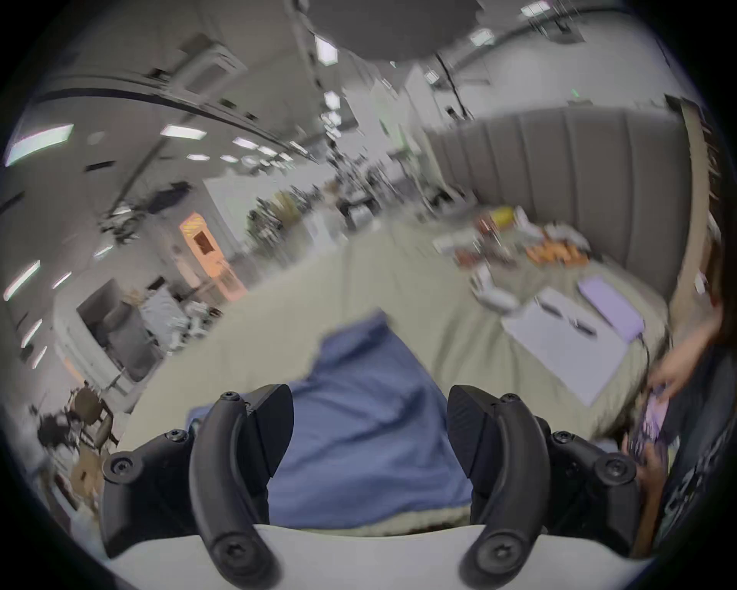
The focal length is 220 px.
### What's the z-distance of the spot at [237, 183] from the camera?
Estimated at 5828 mm.

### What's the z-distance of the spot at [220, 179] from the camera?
Estimated at 5581 mm.

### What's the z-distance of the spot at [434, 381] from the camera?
Estimated at 321 mm.

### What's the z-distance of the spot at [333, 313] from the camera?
Estimated at 601 mm.

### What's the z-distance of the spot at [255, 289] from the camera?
Estimated at 1159 mm.

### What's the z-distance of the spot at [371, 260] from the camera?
Estimated at 783 mm.

